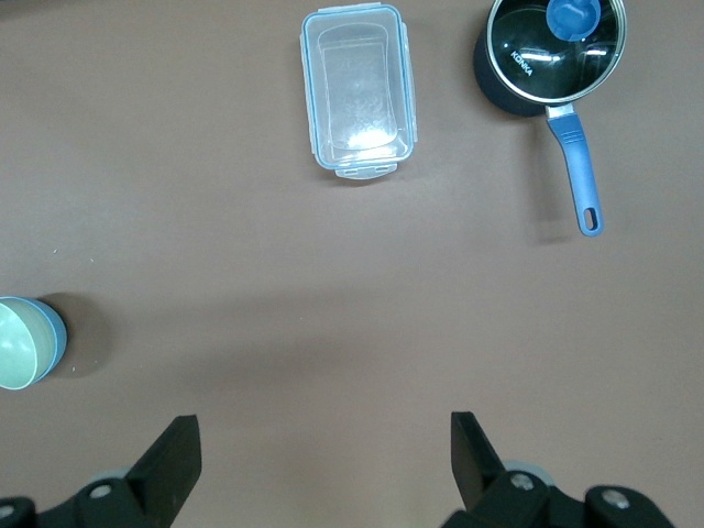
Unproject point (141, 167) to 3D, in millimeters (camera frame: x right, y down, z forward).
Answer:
(-321, -147, 636)

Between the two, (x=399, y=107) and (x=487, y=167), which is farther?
(x=487, y=167)

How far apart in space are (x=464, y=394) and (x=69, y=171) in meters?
0.691

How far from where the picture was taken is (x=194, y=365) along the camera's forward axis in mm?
660

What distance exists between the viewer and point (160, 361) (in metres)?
0.661

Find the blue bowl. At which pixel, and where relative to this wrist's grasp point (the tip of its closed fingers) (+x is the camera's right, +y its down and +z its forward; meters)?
(56, 336), offset (-0.427, 0.043, 0.455)

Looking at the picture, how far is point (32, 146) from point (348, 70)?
0.490m

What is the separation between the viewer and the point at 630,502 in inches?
3.64

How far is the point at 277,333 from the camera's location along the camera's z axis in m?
0.652

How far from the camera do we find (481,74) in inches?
23.16

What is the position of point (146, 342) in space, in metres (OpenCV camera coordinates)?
(-0.324, 0.120, 0.660)

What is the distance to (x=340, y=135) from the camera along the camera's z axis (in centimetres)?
58.4

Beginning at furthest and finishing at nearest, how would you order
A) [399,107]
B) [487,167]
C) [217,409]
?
[217,409]
[487,167]
[399,107]

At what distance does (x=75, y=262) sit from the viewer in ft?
2.141

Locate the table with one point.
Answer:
(326, 447)

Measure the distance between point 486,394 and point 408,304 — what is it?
0.606 ft

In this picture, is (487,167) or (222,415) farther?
(222,415)

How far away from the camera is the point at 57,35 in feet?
2.040

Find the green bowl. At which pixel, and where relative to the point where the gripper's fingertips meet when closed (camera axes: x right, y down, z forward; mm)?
[17,343], offset (-461, 49, 425)

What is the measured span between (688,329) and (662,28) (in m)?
0.439
